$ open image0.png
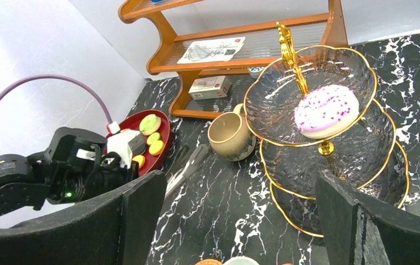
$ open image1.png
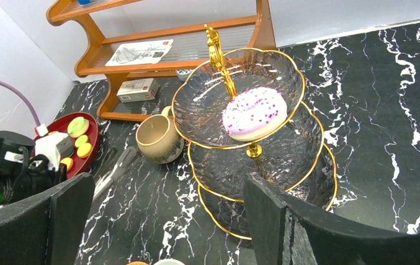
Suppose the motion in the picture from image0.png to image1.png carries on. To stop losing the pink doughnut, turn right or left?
left
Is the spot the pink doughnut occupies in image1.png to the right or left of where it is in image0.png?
left
